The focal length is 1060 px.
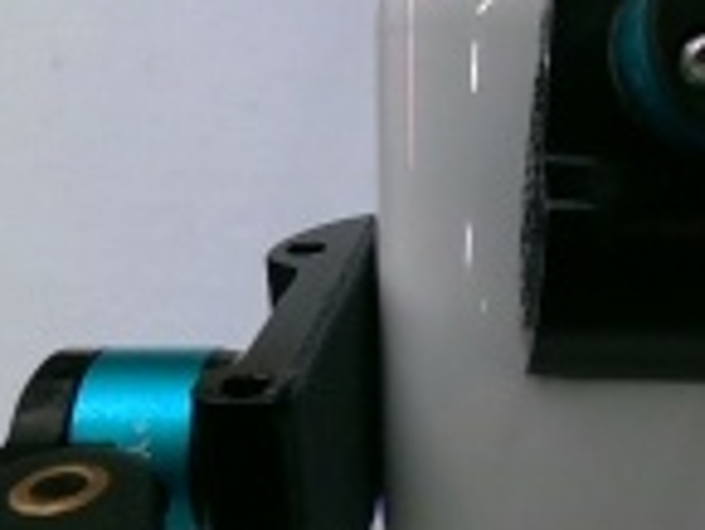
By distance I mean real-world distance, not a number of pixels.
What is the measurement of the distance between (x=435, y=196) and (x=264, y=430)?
0.099 ft

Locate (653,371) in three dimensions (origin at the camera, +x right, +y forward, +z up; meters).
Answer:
(0.026, 0.087, -0.009)

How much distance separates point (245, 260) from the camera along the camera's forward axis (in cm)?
30.0

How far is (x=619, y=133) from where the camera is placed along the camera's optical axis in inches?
3.17

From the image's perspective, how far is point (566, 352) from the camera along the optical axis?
0.09 metres

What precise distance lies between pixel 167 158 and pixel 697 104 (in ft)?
0.87

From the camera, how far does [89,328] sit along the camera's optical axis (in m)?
0.32

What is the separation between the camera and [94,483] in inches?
2.99

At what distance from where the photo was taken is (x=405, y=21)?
9.5 centimetres

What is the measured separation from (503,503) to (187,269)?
22.3cm

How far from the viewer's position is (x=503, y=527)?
9.3 cm

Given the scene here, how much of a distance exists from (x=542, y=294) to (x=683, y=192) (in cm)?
1.4

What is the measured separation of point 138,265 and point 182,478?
239mm

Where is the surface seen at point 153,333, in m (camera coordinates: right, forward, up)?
(-0.053, 0.305, -0.019)

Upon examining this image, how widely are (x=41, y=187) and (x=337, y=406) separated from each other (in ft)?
0.91

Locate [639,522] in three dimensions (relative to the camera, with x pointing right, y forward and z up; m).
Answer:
(0.026, 0.090, -0.023)

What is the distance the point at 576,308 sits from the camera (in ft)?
0.27

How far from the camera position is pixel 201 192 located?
31.6 centimetres
